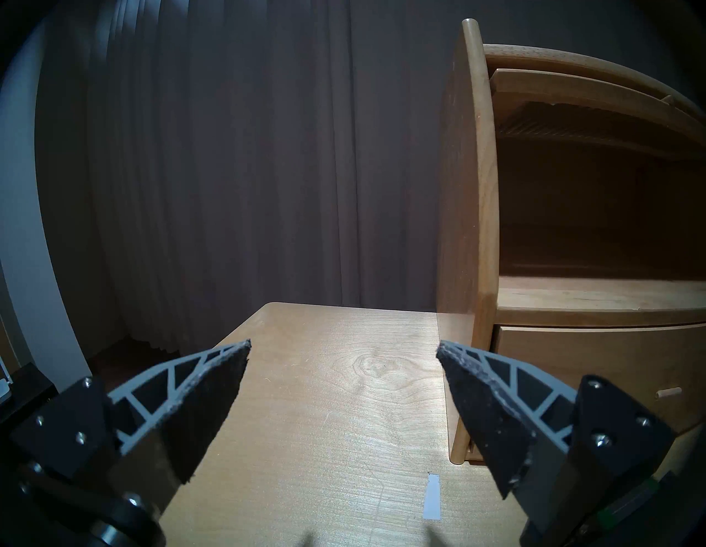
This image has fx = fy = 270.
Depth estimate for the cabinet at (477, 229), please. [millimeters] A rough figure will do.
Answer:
193
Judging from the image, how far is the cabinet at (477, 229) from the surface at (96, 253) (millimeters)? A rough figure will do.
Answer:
2109
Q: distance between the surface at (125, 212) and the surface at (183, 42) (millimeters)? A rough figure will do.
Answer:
954
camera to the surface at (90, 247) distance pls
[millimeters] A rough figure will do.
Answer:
1414
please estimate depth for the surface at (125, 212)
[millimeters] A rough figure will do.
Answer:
1344
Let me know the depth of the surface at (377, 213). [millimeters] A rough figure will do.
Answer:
1031
